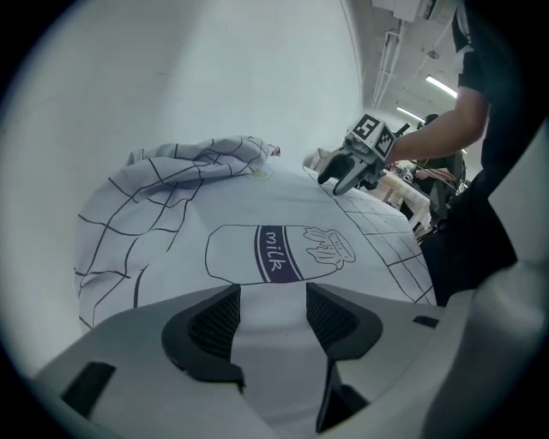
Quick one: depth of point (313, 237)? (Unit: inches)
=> 7.4 in.
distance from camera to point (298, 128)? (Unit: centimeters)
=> 71.5 cm.
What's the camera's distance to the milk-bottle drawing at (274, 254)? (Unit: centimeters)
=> 15.4 cm.
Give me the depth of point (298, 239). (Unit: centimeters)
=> 18.0 cm.
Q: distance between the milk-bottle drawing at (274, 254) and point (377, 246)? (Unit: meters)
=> 0.187 m.
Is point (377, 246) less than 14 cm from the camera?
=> No.
